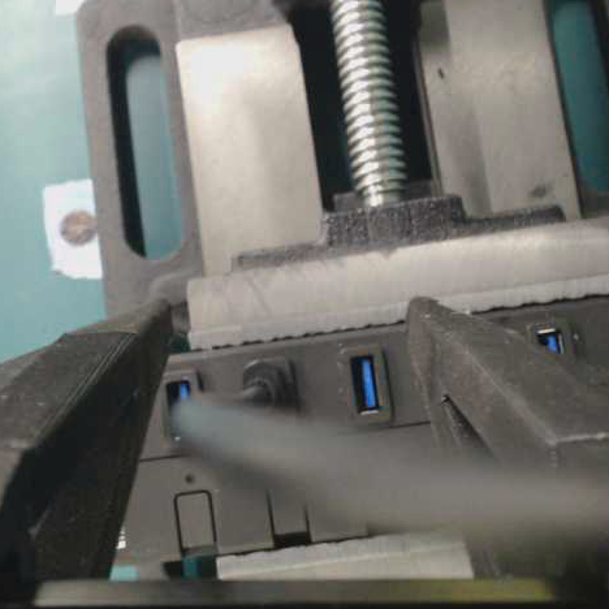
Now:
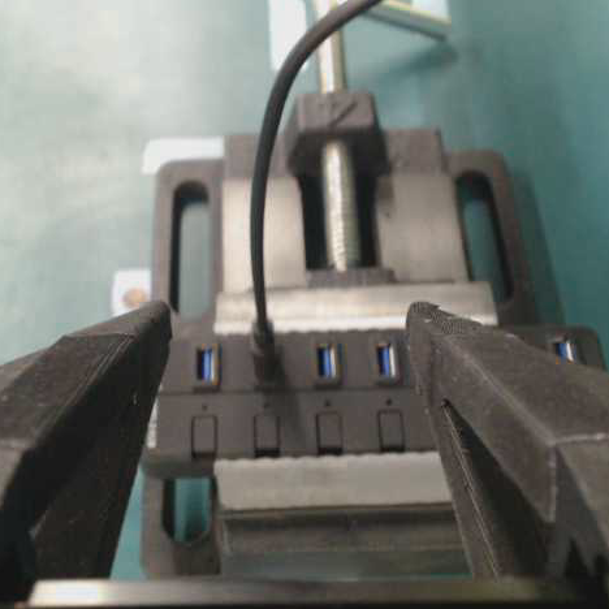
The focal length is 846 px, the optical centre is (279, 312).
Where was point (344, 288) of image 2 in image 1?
[384, 245]
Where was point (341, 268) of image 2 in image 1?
[377, 199]
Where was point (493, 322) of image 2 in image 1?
out of view
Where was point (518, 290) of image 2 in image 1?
out of view
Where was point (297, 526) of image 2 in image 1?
out of view
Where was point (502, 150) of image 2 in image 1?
out of view
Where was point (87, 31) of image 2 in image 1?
out of view
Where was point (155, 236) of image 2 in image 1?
[90, 130]
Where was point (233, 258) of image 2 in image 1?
[208, 178]
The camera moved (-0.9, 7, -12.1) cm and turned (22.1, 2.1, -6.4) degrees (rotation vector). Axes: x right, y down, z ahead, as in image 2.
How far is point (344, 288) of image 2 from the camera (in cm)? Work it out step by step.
Same point in image 1: (384, 245)
Lens distortion: small
With the camera's turn undone = (384, 245) rotated by (-22.1, -2.1, 6.4) degrees = (345, 590)
Disparity in y = 590 - 288 = 302 px
Pixels from centre = 590 - 312 = 278 px
Depth = (focal length × move down - pixels from centre × move ahead) / disparity = (846 × 7 - 278 × (-12.1)) / 302 = (5922 - (-3363.8)) / 302 = 9285.8 / 302 = 30.7 cm
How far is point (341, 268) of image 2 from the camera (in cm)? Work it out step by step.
Same point in image 1: (377, 199)
Lens distortion: small
With the camera's turn undone = (377, 199) rotated by (-22.1, -2.1, 6.4) degrees = (341, 540)
Disparity in y = 540 - 268 = 272 px
Pixels from centre = 540 - 312 = 228 px
Depth = (focal length × move down - pixels from centre × move ahead) / disparity = (846 × 7 - 228 × (-12.1)) / 272 = (5922 - (-2758.8)) / 272 = 8680.8 / 272 = 31.9 cm
